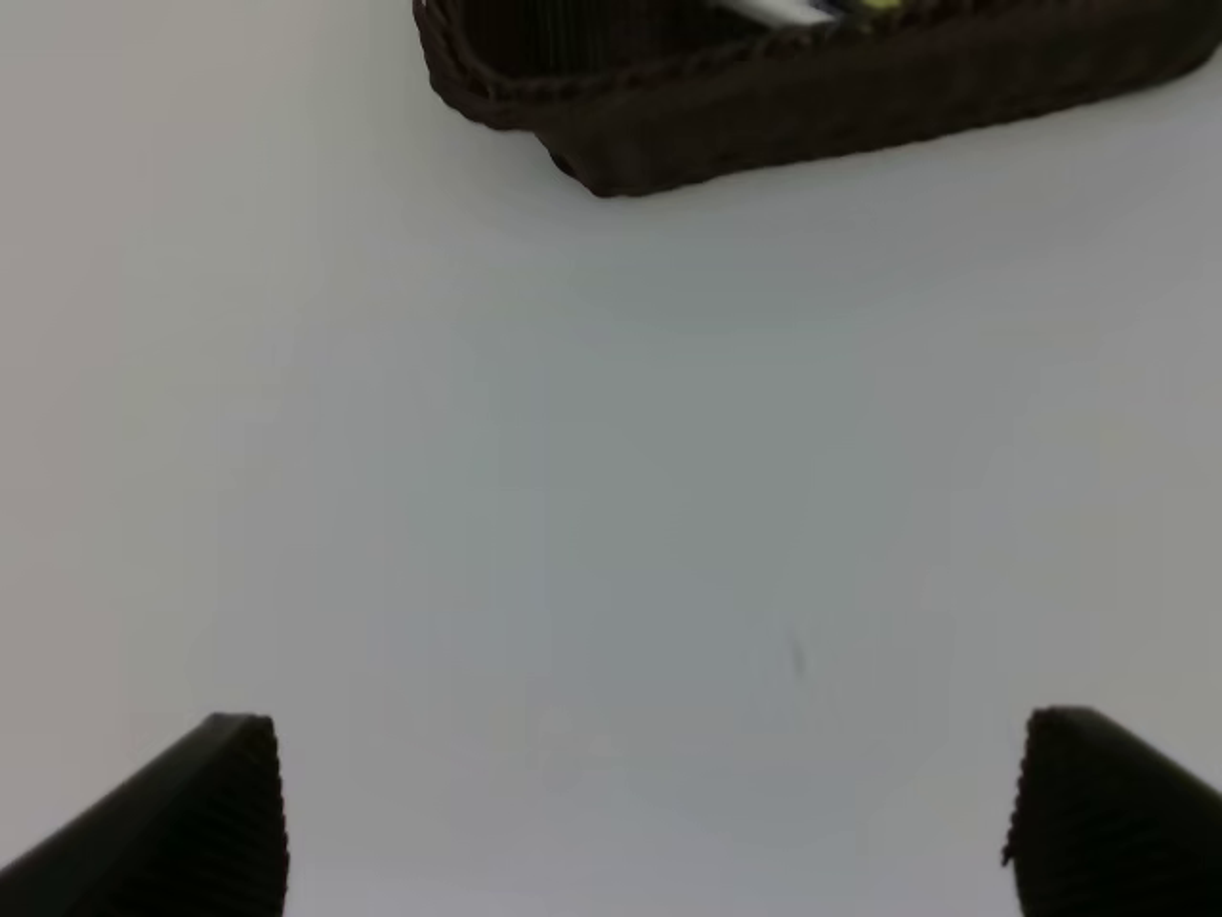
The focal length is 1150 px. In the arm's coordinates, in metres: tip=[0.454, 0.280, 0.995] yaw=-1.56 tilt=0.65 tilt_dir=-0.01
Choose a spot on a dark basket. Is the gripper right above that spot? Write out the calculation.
Dark basket: pixel (821, 106)
Spot straight below the gripper: (617, 755)
Offset right in the picture ≈ 0.072 m
Offset up in the picture ≈ 0.218 m
Picture right, in the arm's axes = (cos(yaw), sin(yaw)) = (cos(-1.56), sin(-1.56)) = (0.011, -1.000)
Picture up, in the arm's axes = (-sin(yaw), cos(yaw)) = (1.000, 0.011)
Move = offset right * picture right + offset up * picture up = 0.072 * (0.011, -1.000) + 0.218 * (1.000, 0.011) = (0.219, -0.070) m
New position = tip + move = (0.454, 0.280) + (0.219, -0.070) = (0.673, 0.210) m
Distance to move = sqrt(0.219^2 + (-0.070)^2) = 0.230 m
Lined up (within 0.02 m)? 0.230 >= 0.02, so no
